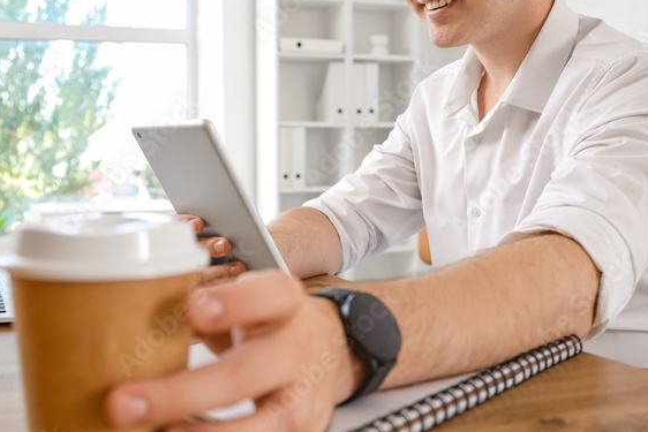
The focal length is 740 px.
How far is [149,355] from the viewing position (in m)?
0.35

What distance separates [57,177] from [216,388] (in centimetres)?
415

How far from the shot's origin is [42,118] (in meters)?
4.15

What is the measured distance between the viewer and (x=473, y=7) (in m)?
1.45

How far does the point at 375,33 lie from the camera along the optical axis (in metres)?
4.43

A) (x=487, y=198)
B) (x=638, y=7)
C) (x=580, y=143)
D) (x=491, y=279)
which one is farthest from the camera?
(x=638, y=7)

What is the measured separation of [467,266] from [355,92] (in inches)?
141

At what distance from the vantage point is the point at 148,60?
4.40m

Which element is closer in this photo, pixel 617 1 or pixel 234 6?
pixel 617 1

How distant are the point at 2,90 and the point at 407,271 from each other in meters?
2.56

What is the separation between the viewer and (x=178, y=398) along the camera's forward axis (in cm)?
35

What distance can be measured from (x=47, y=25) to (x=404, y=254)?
8.08ft

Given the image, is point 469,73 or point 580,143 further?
point 469,73

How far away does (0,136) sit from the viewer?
4.06 meters

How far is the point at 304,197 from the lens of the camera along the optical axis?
4328 millimetres

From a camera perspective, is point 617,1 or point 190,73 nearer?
point 617,1

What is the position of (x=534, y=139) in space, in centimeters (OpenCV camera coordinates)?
(36, -13, 131)

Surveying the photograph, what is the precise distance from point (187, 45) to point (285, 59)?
711 mm

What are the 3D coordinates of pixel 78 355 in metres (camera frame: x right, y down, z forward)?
(-0.11, 0.06, 0.33)

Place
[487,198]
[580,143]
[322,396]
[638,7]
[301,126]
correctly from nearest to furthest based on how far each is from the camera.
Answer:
[322,396] < [580,143] < [487,198] < [638,7] < [301,126]

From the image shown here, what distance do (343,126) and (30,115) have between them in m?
1.81

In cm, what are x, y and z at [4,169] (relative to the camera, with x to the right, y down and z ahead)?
(-184, -26, 409)

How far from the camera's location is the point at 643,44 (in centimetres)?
125
